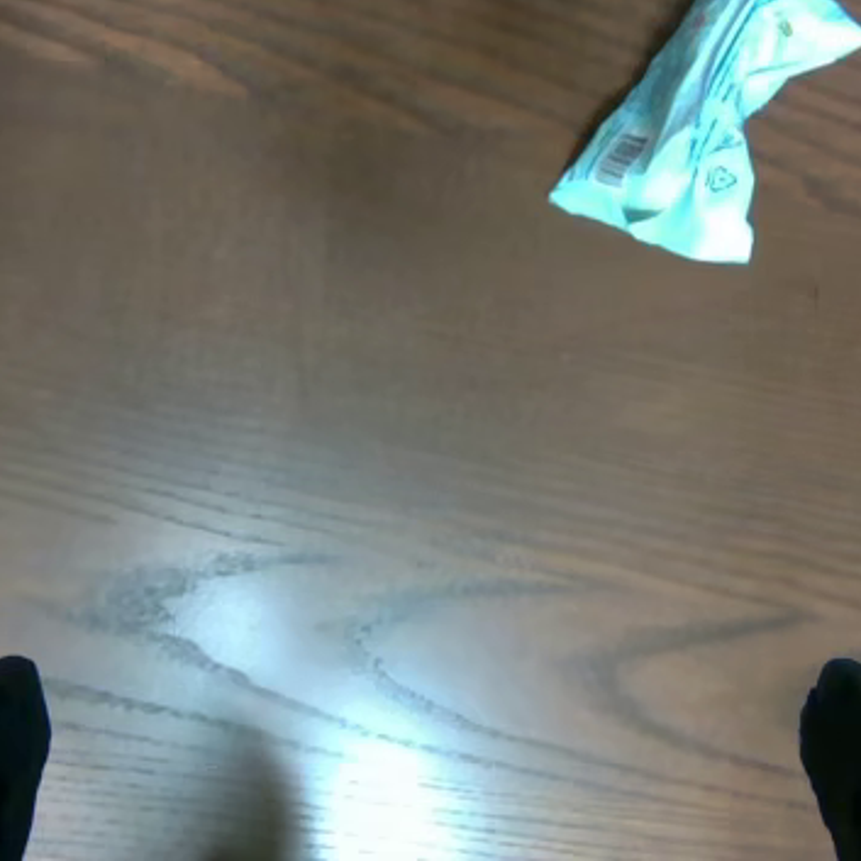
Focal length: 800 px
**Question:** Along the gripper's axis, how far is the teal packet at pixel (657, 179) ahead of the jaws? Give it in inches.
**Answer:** 9

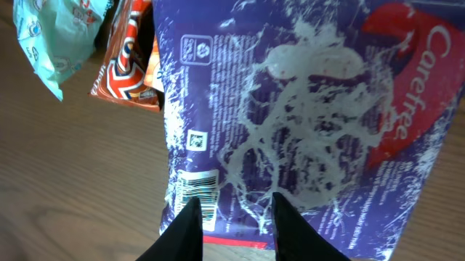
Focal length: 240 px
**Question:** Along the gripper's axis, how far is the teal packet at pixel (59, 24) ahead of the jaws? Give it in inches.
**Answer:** 4

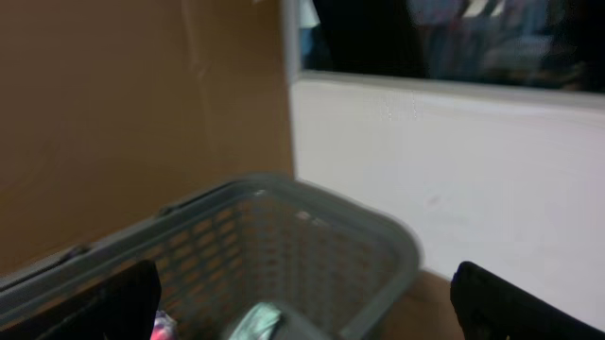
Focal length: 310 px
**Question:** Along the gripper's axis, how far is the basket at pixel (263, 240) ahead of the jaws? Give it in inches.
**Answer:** 13

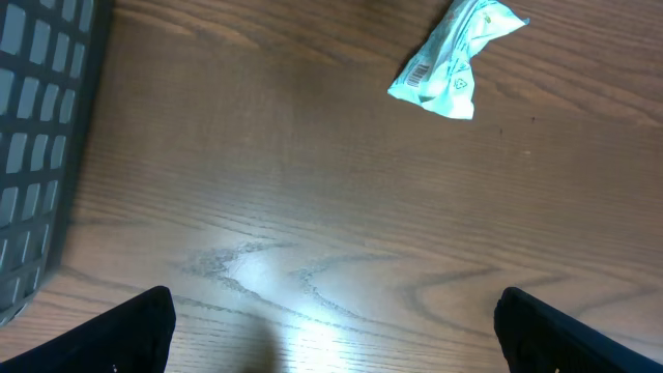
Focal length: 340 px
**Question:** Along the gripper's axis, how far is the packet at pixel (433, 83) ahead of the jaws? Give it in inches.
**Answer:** 9

